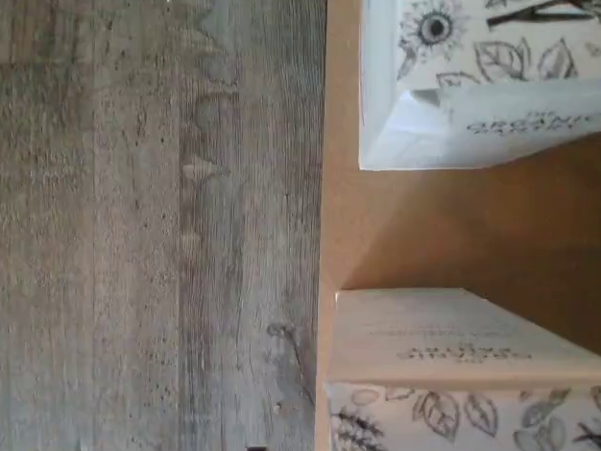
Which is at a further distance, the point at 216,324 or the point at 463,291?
the point at 216,324

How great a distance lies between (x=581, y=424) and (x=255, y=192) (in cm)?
28.3

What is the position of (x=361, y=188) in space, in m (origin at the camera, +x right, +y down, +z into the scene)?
(0.032, -0.019, 0.301)

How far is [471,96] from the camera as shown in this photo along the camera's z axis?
0.381ft

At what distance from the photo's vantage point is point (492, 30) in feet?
0.371

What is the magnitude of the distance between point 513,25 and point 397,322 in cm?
10.1

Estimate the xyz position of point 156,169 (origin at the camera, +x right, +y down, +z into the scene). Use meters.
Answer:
(-0.093, -0.036, 0.376)

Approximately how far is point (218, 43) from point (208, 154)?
7.0 centimetres

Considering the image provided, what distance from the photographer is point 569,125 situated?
137 millimetres

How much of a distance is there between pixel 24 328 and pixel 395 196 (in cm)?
25.5

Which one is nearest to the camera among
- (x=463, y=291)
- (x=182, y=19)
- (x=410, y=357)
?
(x=410, y=357)

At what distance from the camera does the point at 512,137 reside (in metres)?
0.154

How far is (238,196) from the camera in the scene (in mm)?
375

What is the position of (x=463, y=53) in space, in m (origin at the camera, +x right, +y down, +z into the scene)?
(0.032, -0.034, 0.114)

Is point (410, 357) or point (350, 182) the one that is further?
point (350, 182)

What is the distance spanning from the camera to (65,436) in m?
0.380

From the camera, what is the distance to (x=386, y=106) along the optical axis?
0.146 meters

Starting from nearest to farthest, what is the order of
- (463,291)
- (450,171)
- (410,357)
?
(410,357), (463,291), (450,171)

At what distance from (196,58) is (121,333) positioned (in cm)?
18.3

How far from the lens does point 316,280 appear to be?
1.230 feet

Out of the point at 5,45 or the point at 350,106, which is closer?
the point at 350,106

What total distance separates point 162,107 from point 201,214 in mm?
73

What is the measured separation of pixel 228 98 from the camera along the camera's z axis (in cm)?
37.4
